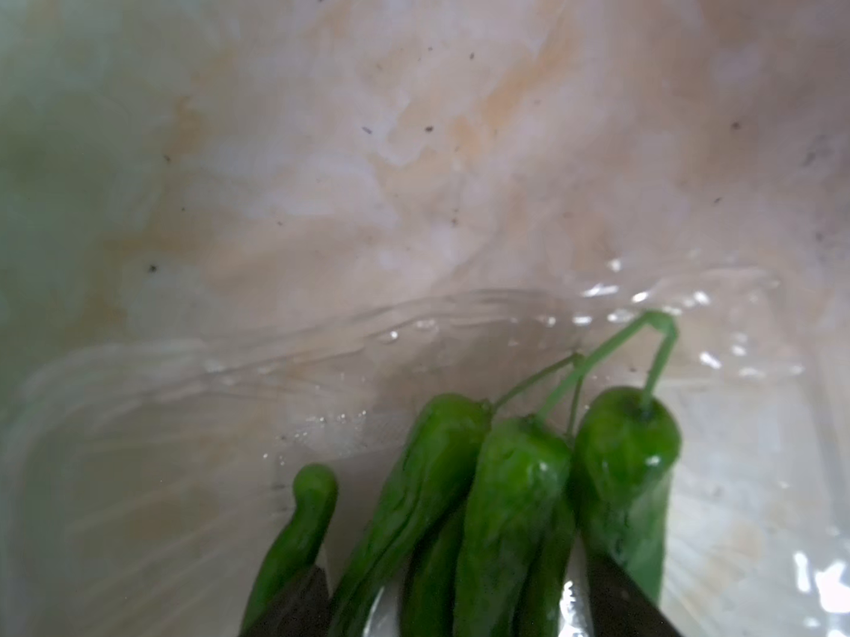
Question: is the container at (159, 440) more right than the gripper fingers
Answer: No

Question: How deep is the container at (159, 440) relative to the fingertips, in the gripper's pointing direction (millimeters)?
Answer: Around 29 millimeters forward.

